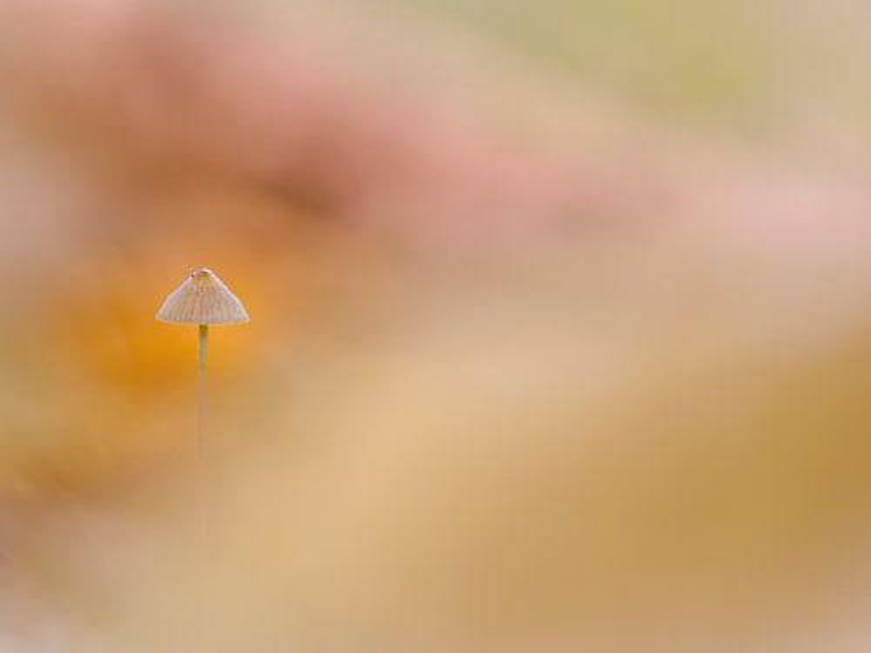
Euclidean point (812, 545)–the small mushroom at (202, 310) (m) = 0.065
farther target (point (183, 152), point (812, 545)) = point (183, 152)
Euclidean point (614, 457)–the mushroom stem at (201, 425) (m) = 0.045
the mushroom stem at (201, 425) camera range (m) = 0.188
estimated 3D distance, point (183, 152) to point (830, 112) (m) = 0.077
